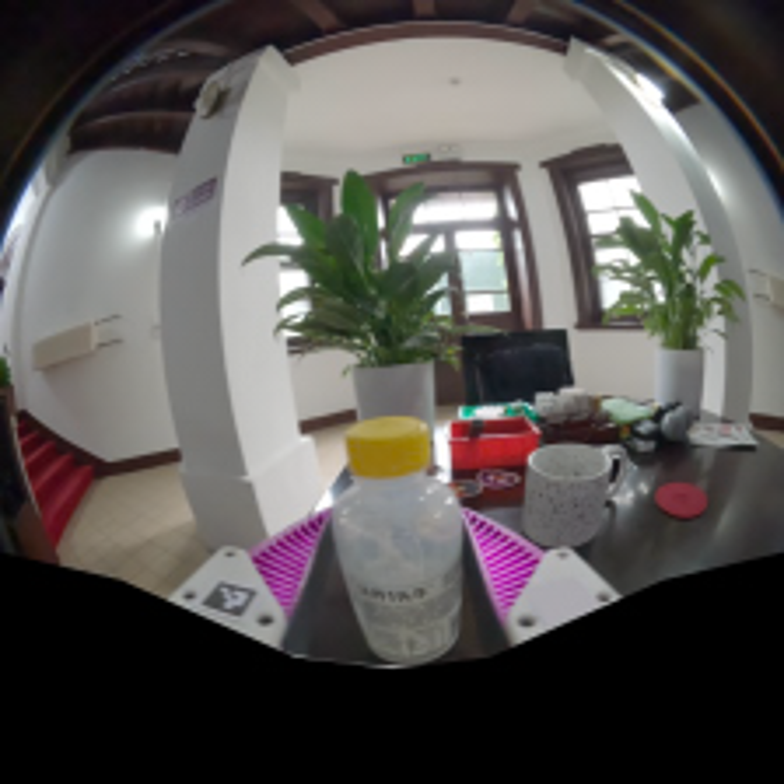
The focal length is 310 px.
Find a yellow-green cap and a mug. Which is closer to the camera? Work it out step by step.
Yellow-green cap: pixel (386, 446), depth ≈ 12.3 cm
Mug: pixel (568, 484), depth ≈ 22.1 cm
Comparison: 12.3 < 22.1
Answer: yellow-green cap
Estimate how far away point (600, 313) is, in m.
2.814
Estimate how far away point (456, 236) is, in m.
3.327
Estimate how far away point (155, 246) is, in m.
2.070
